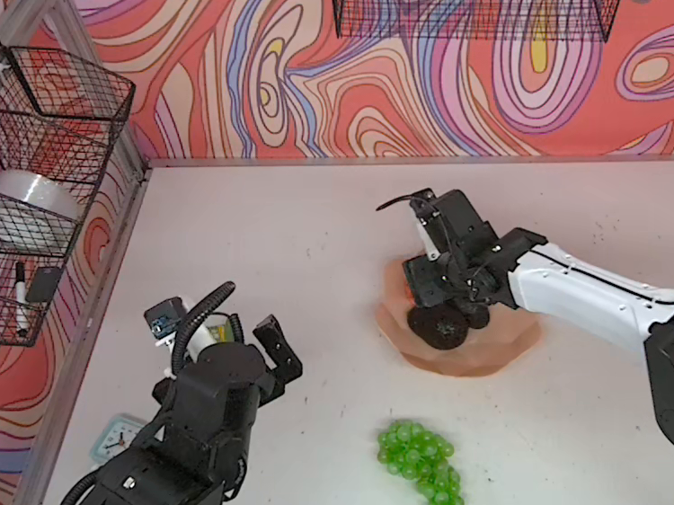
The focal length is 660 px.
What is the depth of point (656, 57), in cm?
112.9
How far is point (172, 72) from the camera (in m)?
1.124
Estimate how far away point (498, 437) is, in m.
0.913
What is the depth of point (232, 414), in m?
0.544
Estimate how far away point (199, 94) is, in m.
1.158
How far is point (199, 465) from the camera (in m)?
0.538
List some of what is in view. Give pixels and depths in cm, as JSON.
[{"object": "green grape bunch", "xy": [410, 450], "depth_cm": 83.5}, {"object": "silver tape roll", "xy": [13, 208], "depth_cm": 70.8}]
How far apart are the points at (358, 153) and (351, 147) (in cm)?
1.9
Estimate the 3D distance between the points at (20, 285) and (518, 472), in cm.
65.0
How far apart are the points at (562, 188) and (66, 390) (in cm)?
88.2
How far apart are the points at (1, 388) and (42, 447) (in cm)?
12.6
